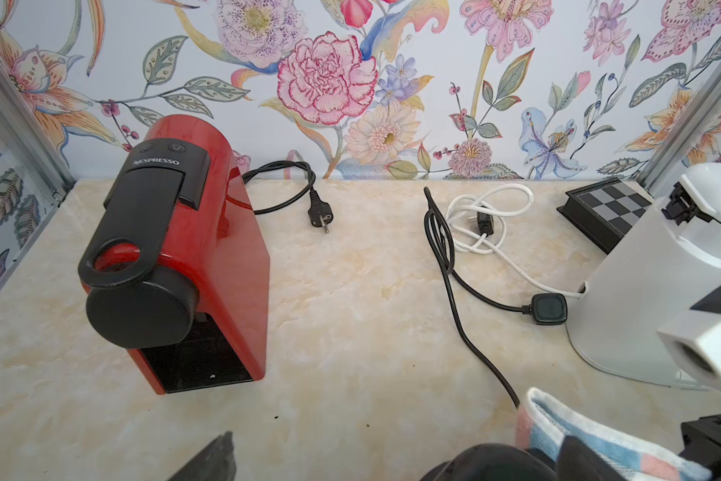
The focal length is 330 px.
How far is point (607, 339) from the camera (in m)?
0.402
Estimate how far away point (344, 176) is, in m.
0.653
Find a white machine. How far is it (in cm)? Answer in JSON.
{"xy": [712, 235], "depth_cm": 29.3}
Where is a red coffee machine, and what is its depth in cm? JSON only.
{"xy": [175, 258], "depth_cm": 22.5}
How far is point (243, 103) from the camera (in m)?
0.526
